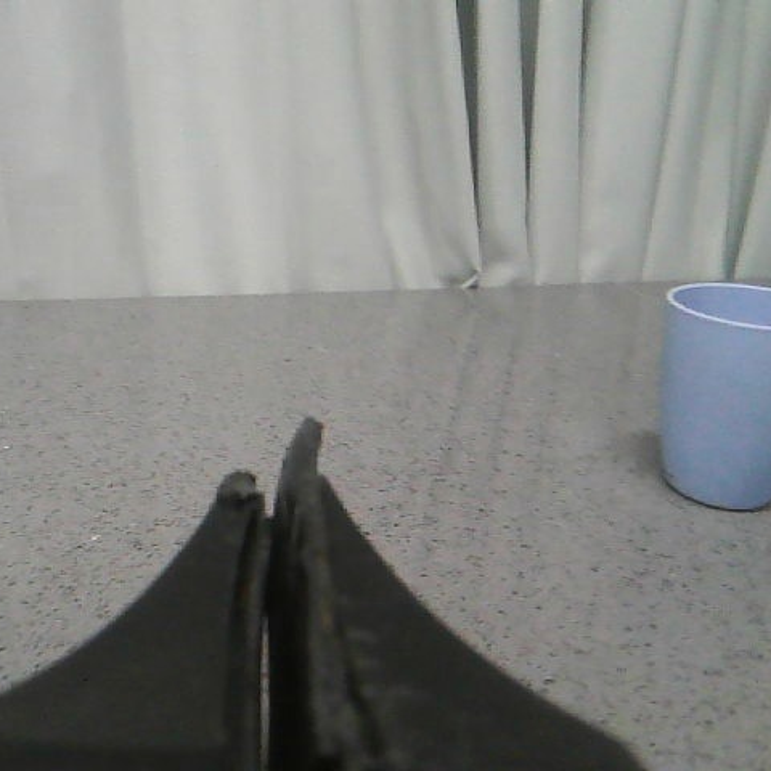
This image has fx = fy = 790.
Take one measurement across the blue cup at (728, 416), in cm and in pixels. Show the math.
Real size ≈ 12.1 cm
Edges: (728, 285), (728, 508)
Size in the image = 508 − 285 = 223 px
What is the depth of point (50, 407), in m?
0.542
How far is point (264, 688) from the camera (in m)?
0.124
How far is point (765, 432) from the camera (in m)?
0.390
